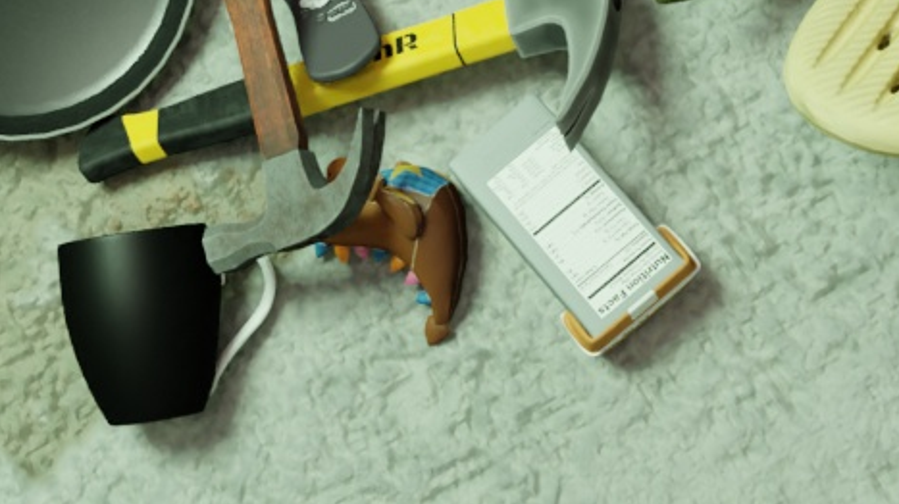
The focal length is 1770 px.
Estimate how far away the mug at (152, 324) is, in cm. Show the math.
Opposite edges: (61, 305), (273, 305)
Physical span ≈ 11.6 cm
Span in pixels = 273 − 61 = 212 px
Depth = focal length × physical span ÷ span in pixels = 1770 × 11.6 ÷ 212 = 96.8 cm
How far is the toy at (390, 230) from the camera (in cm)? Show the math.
Opposite edges: (328, 235), (452, 334)
Physical span ≈ 8.7 cm
Span in pixels = √((452 − 328)² + (334 − 235)²) = 159 px
Depth = focal length × physical span ÷ span in pixels = 1770 × 8.7 ÷ 159 = 96.8 cm
